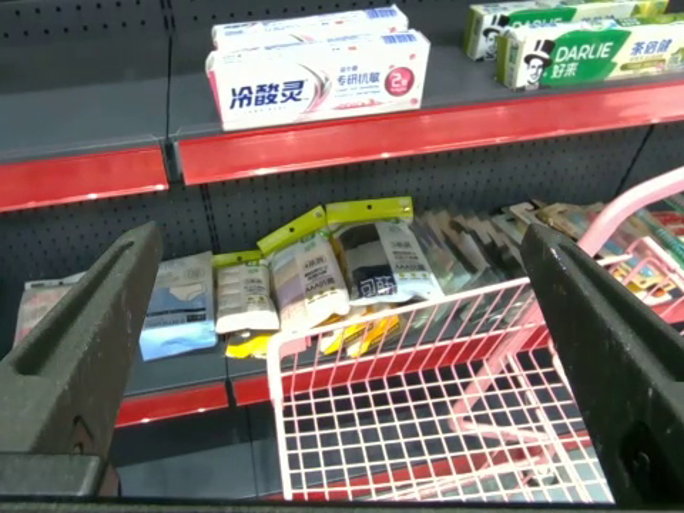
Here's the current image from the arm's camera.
**Can you tell if the surface at (277, 291) is closer to the camera than the surface at (148, 448)?**
Yes

**Along the viewing direction, how far away is the surface at (456, 260)?**
862 millimeters

**Which is closer to where the photo was taken from, the surface at (242, 466) or the surface at (13, 287)?**
The surface at (13, 287)

**Between the surface at (13, 287) and the surface at (456, 260), how far is it?**
804 millimeters

**Guess how far the surface at (130, 181) is from the lens.**
408 millimeters

**Estimate depth: the surface at (547, 195).**
1032 millimeters

**Distance between the surface at (130, 181) and the surface at (148, 448) please**
789 millimeters

